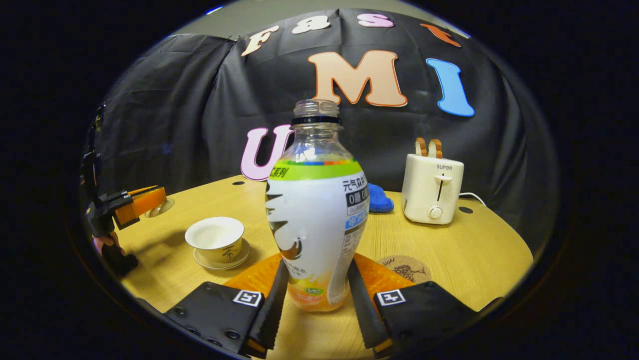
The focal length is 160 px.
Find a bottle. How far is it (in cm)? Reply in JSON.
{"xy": [318, 199], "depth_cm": 7.4}
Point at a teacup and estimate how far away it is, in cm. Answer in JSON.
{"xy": [213, 235], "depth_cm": 20.1}
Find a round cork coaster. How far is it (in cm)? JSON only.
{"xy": [407, 266], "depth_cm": 19.3}
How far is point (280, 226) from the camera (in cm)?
8.1
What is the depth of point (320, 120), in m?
0.08
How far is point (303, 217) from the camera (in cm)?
7.5
